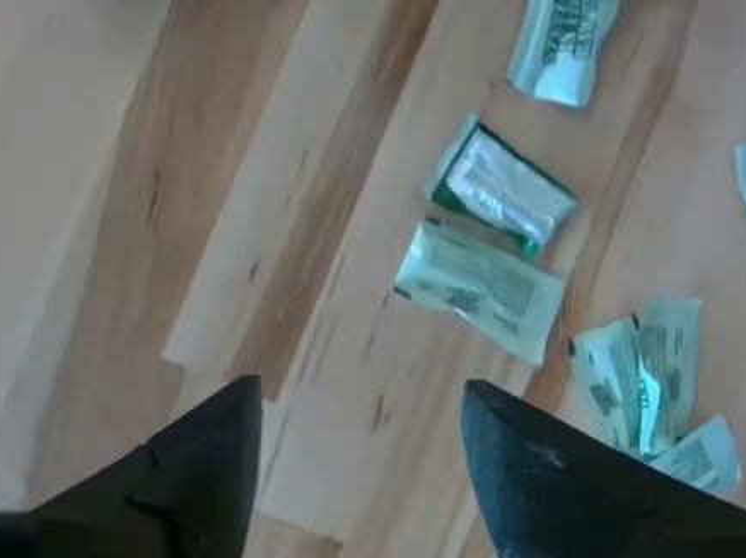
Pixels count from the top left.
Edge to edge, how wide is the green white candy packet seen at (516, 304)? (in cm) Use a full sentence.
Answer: A gripper closing on the green white candy packet seen at (516, 304) needs an opening of about 2.9 cm.
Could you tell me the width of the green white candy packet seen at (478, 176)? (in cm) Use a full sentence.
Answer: The estimated width of the green white candy packet seen at (478, 176) is 3.0 cm.
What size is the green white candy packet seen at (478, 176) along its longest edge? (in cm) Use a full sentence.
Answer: The length of the green white candy packet seen at (478, 176) is about 5.2 cm.
